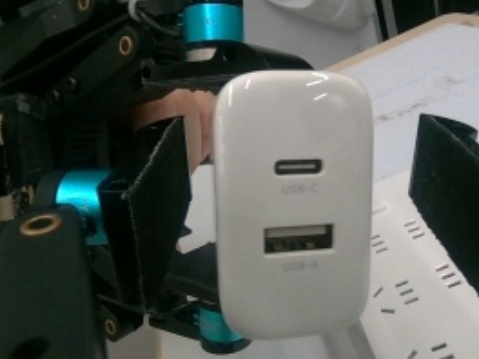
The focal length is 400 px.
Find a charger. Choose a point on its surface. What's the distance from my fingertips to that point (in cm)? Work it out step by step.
Where the fingertips would meet: at (301, 187), depth: about 11.2 cm
Charger: at (293, 115), depth: about 6.4 cm
Ahead = object depth - fingertip depth = 6.4 - 11.2 = -4.8 cm
Right of the fingertips: about -0.5 cm
Down from the fingertips: about -1.4 cm
Distance = sqrt(ahead^2 + right^2 + down^2) = sqrt((-4.8)^2 + (-0.5)^2 + (-1.4)^2) = 5.0 cm
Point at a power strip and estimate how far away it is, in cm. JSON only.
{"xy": [445, 334], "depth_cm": 19.3}
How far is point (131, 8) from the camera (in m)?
0.107
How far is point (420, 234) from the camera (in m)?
0.251
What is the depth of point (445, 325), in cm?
19.7
